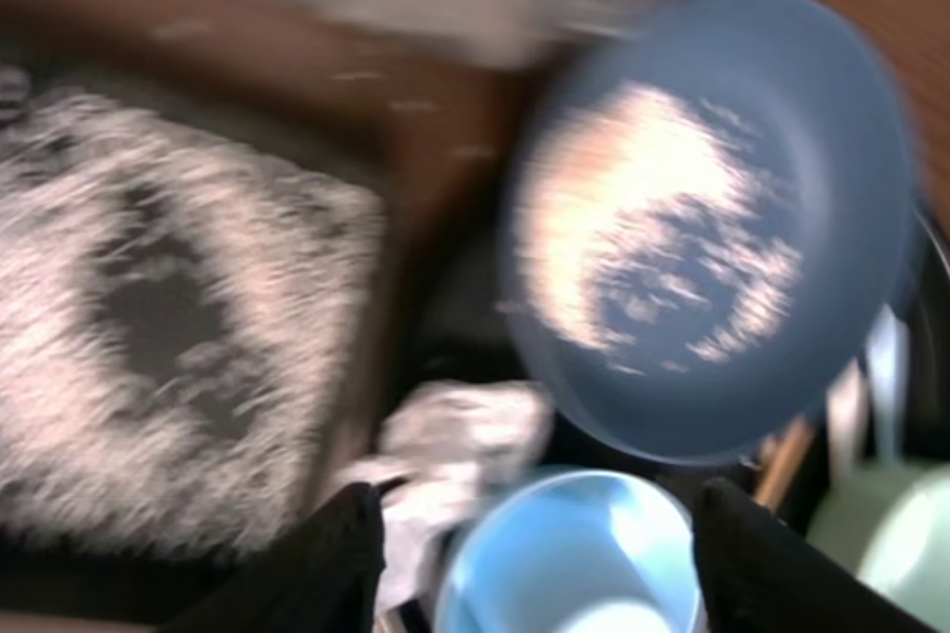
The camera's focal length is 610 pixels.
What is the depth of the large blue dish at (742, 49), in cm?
25.2
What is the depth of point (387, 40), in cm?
26.2
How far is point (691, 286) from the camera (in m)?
0.303
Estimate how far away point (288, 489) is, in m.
0.258
